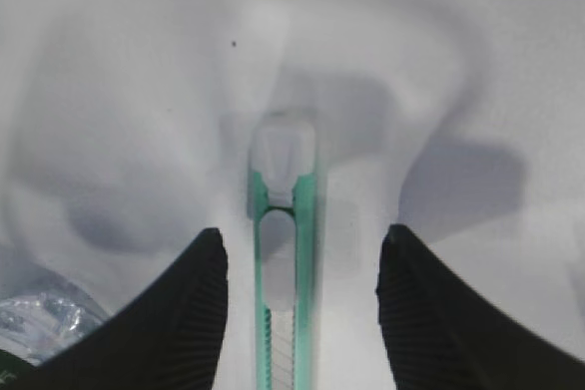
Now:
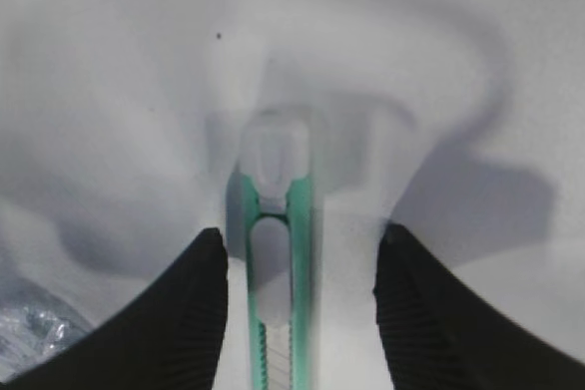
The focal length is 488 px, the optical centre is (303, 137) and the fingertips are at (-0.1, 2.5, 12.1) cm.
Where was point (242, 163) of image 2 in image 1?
[253, 159]
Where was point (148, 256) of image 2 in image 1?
[161, 242]
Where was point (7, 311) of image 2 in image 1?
[25, 297]
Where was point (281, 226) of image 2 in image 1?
[287, 218]
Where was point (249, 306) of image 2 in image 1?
[255, 292]
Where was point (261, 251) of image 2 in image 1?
[268, 241]
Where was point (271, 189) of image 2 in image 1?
[279, 184]
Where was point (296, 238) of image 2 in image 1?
[301, 230]
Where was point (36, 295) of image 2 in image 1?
[54, 284]
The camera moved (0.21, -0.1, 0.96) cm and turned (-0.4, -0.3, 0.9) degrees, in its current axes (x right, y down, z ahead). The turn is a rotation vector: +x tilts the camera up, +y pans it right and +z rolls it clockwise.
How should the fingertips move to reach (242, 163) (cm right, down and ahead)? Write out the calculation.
In image 1: (253, 159)
Lens distortion: small
Corrected for the turn = (253, 159) rotated by (0.4, 0.3, -0.9) degrees = (256, 156)
Parallax in x = 256 - 242 = 14 px
Pixels from centre = 256 - 303 = -47 px
Depth = (focal length · move right - pixels from centre · move ahead) / parallax = (488 · 0.21 - (-47) · 0.96) / 14 = (102.48 - (-45.12)) / 14 = 147.6 / 14 = 10.5 cm
Right of the camera = (x - centre x) · depth / focal length = (242 - 303) · 10.5 / 488 = -1.3 cm
Down from the camera = (y - centre y) · depth / focal length = (163 - 137) · 10.5 / 488 = 0.6 cm
From the fingertips = (right, down, depth) - fingertips = (-1.3, 0.6, 10.5) - (-0.1, 2.5, 12.1) = (-1.2, -1.9, -1.6) cm
Would the fingertips close on that exact spot? no
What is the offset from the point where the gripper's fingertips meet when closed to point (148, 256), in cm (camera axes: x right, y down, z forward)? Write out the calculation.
In image 1: (161, 242)
Lens distortion: small
Corrected for the turn = (161, 242) rotated by (0.4, 0.3, -0.9) degrees = (166, 240)
Parallax in x = 166 - 148 = 18 px
Pixels from centre = 166 - 303 = -137 px
Depth = (focal length · move right - pixels from centre · move ahead) / parallax = (488 · 0.21 - (-137) · 0.96) / 18 = (102.48 - (-131.52)) / 18 = 234 / 18 = 13.0 cm
Right of the camera = (x - centre x) · depth / focal length = (148 - 303) · 13.0 / 488 = -4.1 cm
Down from the camera = (y - centre y) · depth / focal length = (256 - 137) · 13.0 / 488 = 3.2 cm
From the fingertips = (right, down, depth) - fingertips = (-4.1, 3.2, 13.0) - (-0.1, 2.5, 12.1) = (-4.0, 0.7, 0.9) cm
Would the fingertips close on that exact spot? maybe
